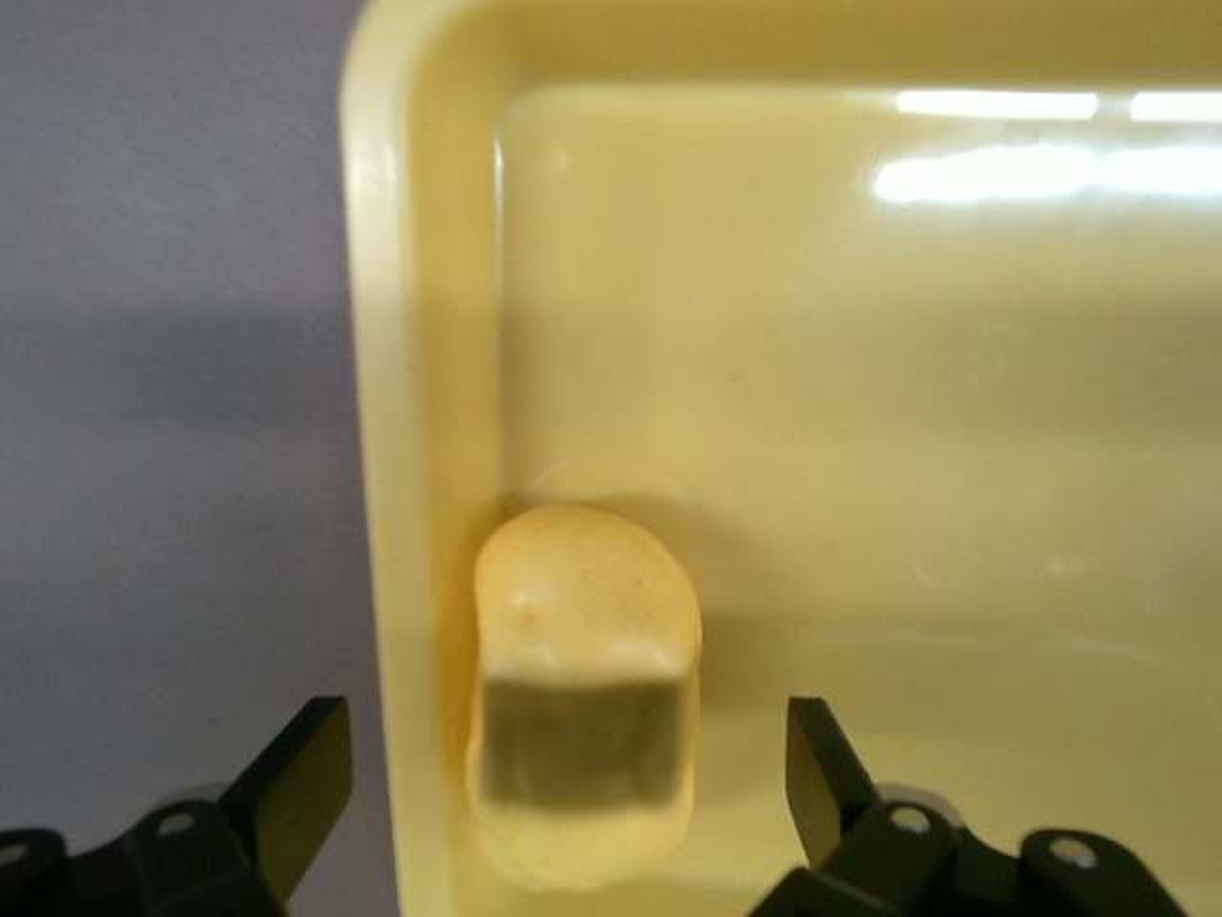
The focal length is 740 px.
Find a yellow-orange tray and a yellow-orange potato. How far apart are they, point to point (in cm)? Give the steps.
Yellow-orange tray: pixel (879, 421), depth ≈ 18.3 cm
Yellow-orange potato: pixel (581, 660), depth ≈ 16.5 cm
Offset across the image ≈ 9.1 cm
Depth offset = 18.3 − 16.5 = 1.8 cm
Straight-line distance = √(offset across the image² + depth offset²) = √(9.1² + 1.8²) = 9.3 cm
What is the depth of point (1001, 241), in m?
0.170
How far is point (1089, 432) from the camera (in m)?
0.179
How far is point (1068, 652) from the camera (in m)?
0.193
